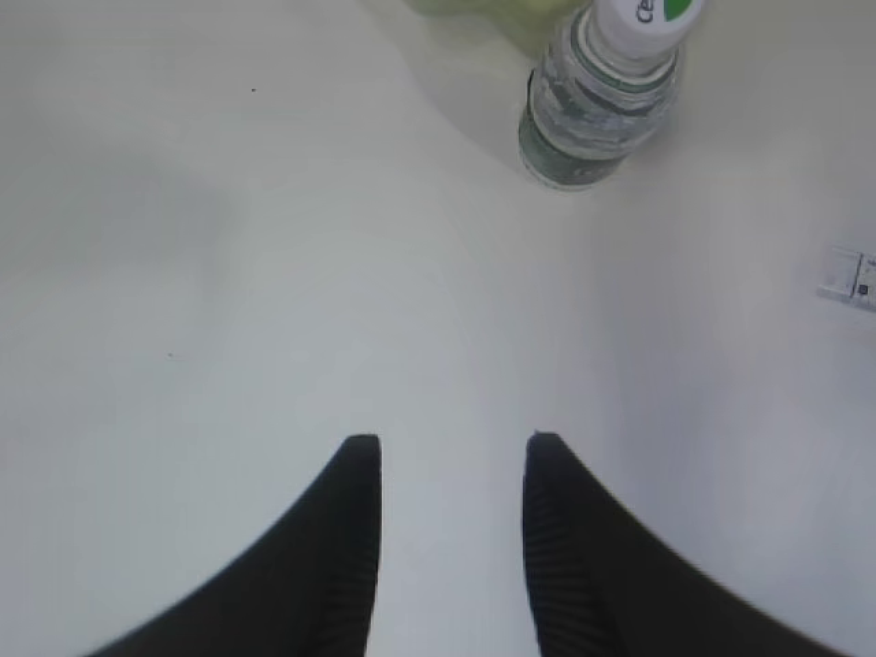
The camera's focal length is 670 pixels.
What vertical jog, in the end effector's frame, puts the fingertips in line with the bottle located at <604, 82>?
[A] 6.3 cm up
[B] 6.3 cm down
A
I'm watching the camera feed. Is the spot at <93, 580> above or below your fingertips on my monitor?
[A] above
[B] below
B
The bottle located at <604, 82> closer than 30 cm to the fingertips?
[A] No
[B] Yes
B
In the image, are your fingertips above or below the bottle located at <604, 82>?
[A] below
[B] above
A
